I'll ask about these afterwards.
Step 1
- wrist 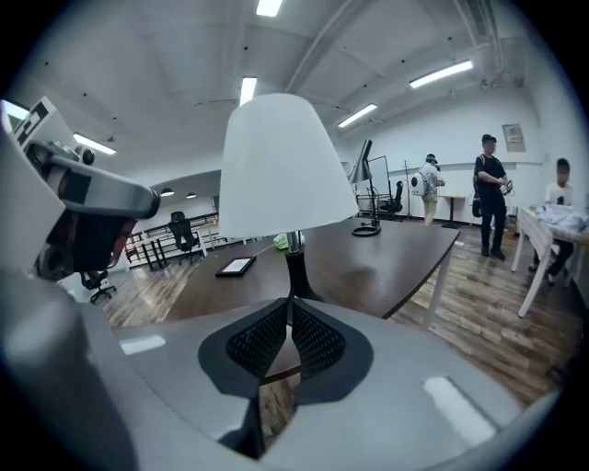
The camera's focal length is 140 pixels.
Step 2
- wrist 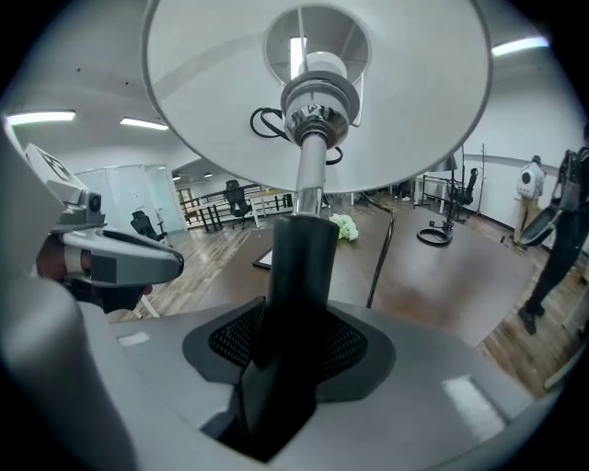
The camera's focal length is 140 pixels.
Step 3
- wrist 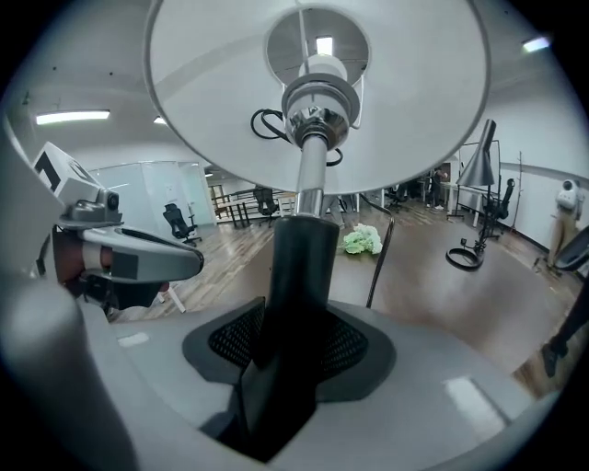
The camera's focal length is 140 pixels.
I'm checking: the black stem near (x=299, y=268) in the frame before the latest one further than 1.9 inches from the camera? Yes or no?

Yes.

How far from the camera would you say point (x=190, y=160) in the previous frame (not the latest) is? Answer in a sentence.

From the lens, point (x=190, y=160) in the previous frame (not the latest) is about 138.8 inches away.

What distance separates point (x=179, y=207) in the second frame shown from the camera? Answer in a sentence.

Relative to the camera, point (x=179, y=207) in the second frame shown sits at a depth of 142.4 inches.

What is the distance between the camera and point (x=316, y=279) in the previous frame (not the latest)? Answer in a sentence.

From where the picture was taken, point (x=316, y=279) in the previous frame (not the latest) is about 2.8 inches away.

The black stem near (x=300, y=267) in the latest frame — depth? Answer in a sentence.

The camera sees the black stem near (x=300, y=267) in the latest frame at a depth of 2.8 inches.

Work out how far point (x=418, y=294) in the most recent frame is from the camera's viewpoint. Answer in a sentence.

The depth of point (x=418, y=294) in the most recent frame is 10.6 inches.

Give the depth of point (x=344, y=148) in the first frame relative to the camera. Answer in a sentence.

The estimated depth of point (x=344, y=148) in the first frame from the camera is 172.5 inches.

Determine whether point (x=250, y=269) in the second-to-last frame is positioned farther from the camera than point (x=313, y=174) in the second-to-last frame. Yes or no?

Yes.

